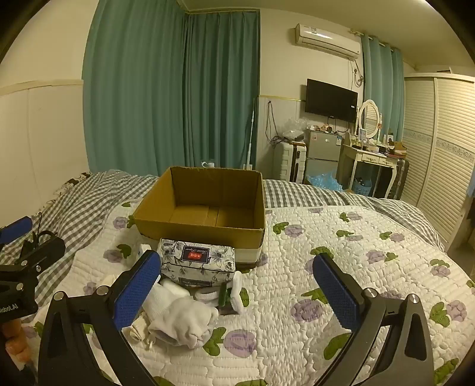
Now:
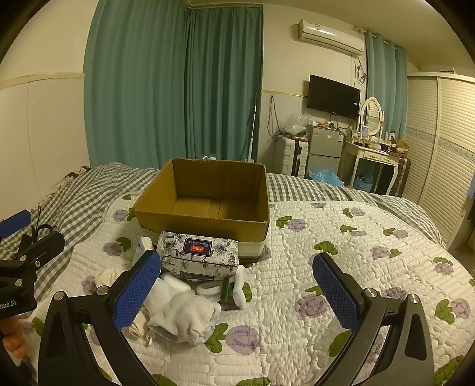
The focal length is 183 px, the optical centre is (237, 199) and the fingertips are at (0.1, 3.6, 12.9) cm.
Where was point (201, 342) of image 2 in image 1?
[200, 345]
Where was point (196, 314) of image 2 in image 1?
[195, 319]
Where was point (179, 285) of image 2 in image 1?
[178, 290]
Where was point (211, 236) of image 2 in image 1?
[208, 243]
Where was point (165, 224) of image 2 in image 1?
[164, 232]
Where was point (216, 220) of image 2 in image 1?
[214, 228]
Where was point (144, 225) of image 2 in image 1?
[143, 233]
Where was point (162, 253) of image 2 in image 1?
[161, 260]
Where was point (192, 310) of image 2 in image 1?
[191, 315]
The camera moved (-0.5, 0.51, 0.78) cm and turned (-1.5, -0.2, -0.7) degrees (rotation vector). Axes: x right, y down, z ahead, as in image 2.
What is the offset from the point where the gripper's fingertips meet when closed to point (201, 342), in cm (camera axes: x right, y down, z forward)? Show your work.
Same point in image 1: (200, 345)
Lens distortion: too large to triangulate
Depth by eye ≈ 16.8 cm
Right of the camera ≈ -4.3 cm
Down from the camera ≈ 17.2 cm
From the fingertips = (right, down, depth) − fingertips = (-4.3, 17.2, 16.8) − (0.1, 3.6, 12.9) = (-4.4, 13.6, 3.9) cm
Between the fingers? no
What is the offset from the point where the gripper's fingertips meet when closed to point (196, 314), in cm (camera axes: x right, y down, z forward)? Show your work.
Same point in image 1: (195, 319)
Lens distortion: too large to triangulate
Depth by eye ≈ 17.3 cm
Right of the camera ≈ -4.6 cm
Down from the camera ≈ 13.0 cm
From the fingertips = (right, down, depth) − fingertips = (-4.6, 13.0, 17.3) − (0.1, 3.6, 12.9) = (-4.7, 9.4, 4.4) cm
Between the fingers? no
